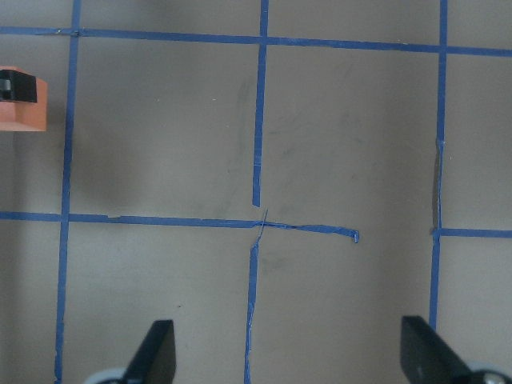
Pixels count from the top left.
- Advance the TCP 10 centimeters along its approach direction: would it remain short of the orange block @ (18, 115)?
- yes
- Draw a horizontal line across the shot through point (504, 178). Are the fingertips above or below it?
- below
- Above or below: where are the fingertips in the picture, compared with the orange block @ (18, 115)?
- below
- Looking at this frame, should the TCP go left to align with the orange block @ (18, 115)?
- yes
